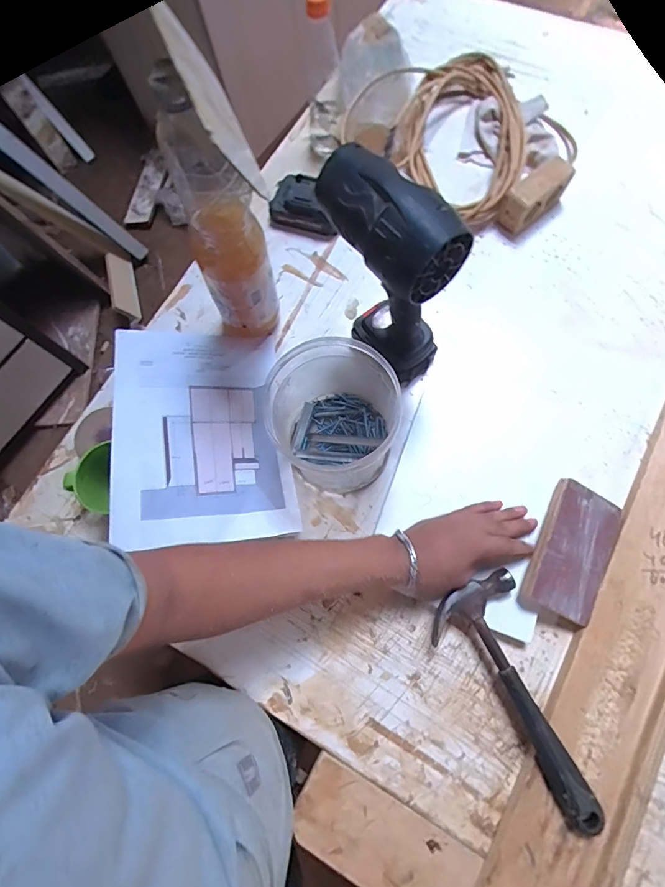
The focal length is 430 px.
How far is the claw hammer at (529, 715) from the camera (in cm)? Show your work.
Edge pixels: (480, 578), (579, 835)
True size parallel to the image plane ~ 29.4 cm
Size in the image = sqrt((579 - 480)**2 + (835 - 578)**2) = 275 px
Depth = focal length * true size / size in the image = 430 * 29.4 / 275 = 46.0 cm
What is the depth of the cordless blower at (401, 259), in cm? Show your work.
Edge pixels: (351, 142), (414, 380)
True size parallel to the image plane ~ 28.4 cm
Size in the image = sqrt((414 - 351)**2 + (380 - 142)**2) = 246 px
Depth = focal length * true size / size in the image = 430 * 28.4 / 246 = 49.6 cm
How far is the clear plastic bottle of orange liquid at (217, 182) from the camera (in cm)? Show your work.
Edge pixels: (168, 55), (258, 336)
True size parallel to the image plane ~ 31.1 cm
Size in the image = sqrt((258 - 168)**2 + (336 - 55)**2) = 295 px
Depth = focal length * true size / size in the image = 430 * 31.1 / 295 = 45.3 cm
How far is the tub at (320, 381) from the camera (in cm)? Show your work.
Edge pixels: (333, 336), (333, 493)
True size parallel to the image plane ~ 18.3 cm
Size in the image = 493 - 336 = 157 px
Depth = focal length * true size / size in the image = 430 * 18.3 / 157 = 50.1 cm
